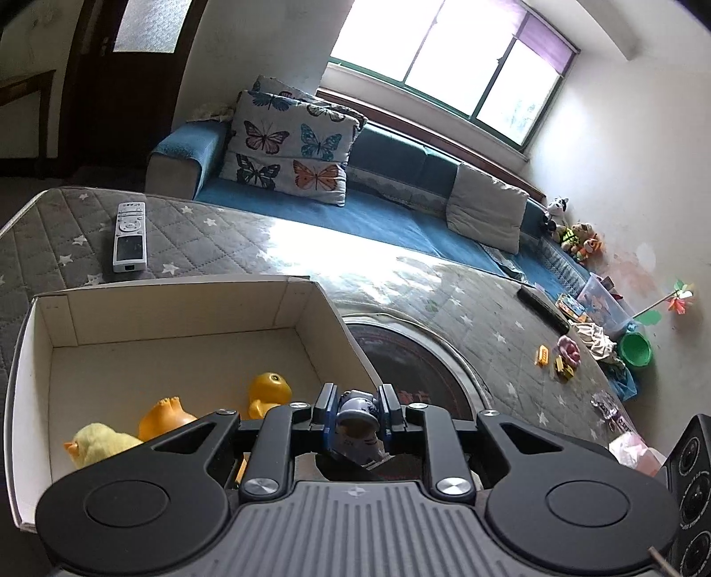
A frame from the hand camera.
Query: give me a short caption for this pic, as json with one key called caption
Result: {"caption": "a robot gripper reaching over a table in a bright living room"}
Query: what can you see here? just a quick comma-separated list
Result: gripper, open box, toys, remote, table, sofa, cushions, window, door
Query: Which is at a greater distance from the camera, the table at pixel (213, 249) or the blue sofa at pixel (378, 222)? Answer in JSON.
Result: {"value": "blue sofa"}
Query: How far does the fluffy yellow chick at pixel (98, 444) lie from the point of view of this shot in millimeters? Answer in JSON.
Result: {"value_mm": 138}
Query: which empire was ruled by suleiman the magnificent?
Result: suleiman the magnificent ruled the ottoman empire.
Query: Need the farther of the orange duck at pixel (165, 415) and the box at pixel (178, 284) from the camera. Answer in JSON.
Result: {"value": "box"}
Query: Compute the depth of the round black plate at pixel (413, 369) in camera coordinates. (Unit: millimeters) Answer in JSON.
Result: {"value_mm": 398}
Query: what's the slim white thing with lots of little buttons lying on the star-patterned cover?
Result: a remote control
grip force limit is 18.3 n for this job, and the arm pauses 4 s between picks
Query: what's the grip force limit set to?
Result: 18.3 n
